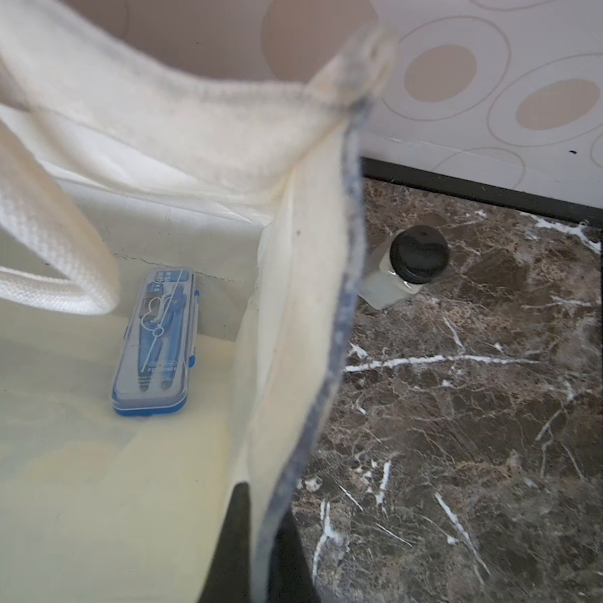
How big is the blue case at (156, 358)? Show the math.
True size ≈ 12.7 cm
Edge pixels: (145, 415), (174, 268)
Size in the image = sqrt((174 - 145)^2 + (415 - 268)^2) = 150 px
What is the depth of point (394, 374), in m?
0.358
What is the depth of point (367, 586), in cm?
32.3
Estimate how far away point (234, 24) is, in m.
0.293
